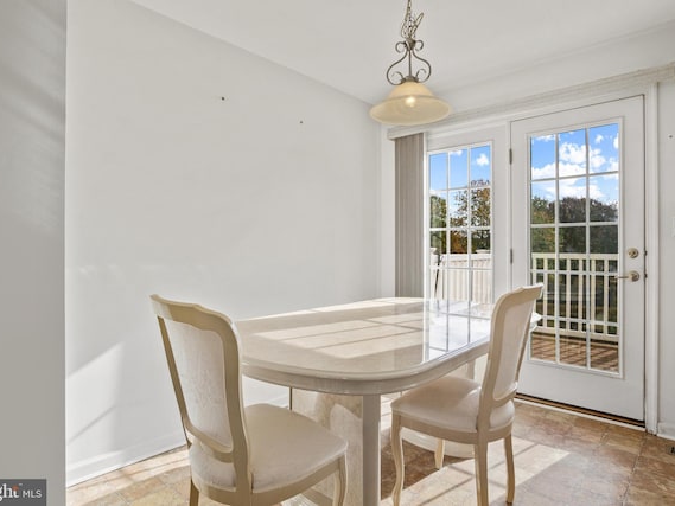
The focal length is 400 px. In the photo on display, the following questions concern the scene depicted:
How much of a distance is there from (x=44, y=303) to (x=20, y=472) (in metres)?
0.24

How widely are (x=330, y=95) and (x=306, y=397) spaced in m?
2.64

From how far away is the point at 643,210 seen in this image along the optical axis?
2547 millimetres

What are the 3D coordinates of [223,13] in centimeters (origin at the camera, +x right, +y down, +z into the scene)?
(-67, -142, 238)

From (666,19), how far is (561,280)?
173 centimetres

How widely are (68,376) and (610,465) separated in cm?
287

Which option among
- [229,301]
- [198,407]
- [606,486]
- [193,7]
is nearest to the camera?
[198,407]

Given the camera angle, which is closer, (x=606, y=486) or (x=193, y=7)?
(x=606, y=486)

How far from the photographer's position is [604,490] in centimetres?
189

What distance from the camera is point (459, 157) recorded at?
343 centimetres

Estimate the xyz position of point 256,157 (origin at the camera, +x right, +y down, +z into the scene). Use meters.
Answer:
(-0.58, -0.70, 2.90)

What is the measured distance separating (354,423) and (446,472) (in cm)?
88

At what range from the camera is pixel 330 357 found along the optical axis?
4.39ft

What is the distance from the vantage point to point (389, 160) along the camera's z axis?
3875mm

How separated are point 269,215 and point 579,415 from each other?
2.60 metres

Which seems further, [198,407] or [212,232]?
[212,232]

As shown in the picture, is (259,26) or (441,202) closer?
(259,26)

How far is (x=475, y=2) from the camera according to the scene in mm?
2233

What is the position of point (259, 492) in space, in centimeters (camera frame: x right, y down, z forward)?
(-22, 68, 114)

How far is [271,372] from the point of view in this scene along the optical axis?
1242 mm

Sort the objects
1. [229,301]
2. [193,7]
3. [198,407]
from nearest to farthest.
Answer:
[198,407] → [193,7] → [229,301]

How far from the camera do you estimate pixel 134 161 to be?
2287 millimetres

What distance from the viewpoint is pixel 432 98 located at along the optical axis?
183cm
